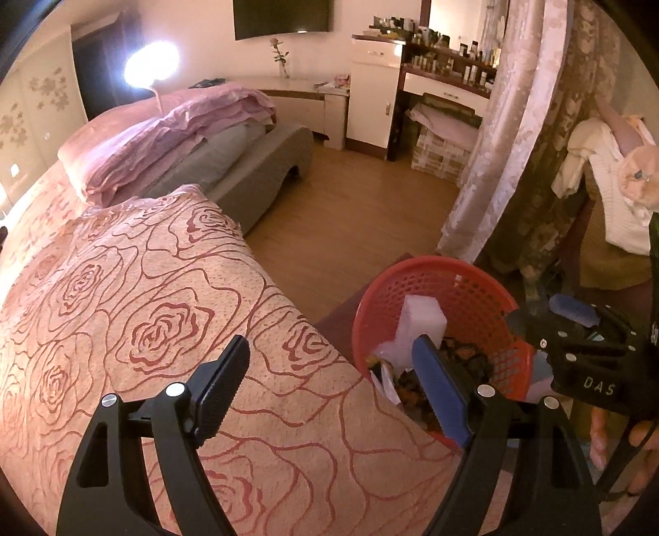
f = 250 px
Input: what is distance between the bed @ column 123, row 297 and the surface at column 366, row 146
Output: 159 cm.
Input: Depth of the surface at column 164, row 310 from the viewer?
Output: 18 cm.
Input: In terms of distance to the camera, which is greater: the surface at column 366, row 146 or the bed @ column 123, row 297?
Output: The surface at column 366, row 146.
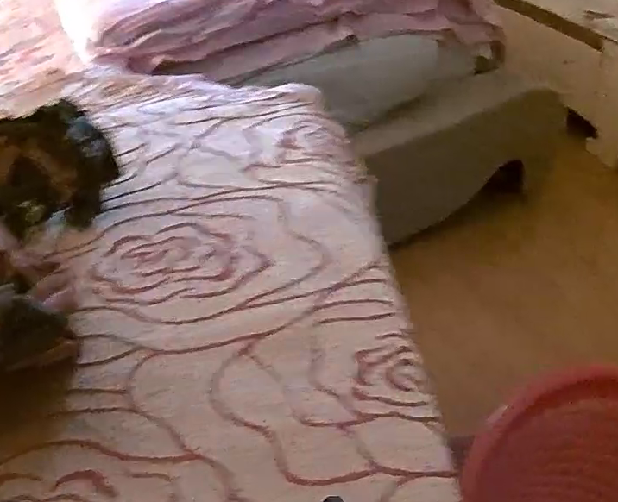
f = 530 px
Input: what is distance between the surface at column 38, row 469 and the surface at column 185, row 235
Output: 13 cm.
Input: Depth of the surface at column 120, row 186 from the viewer?
Output: 29 cm.
Input: In terms of distance to the camera, which is greater: the surface at column 38, row 469 or the surface at column 116, row 220?
Output: The surface at column 116, row 220.
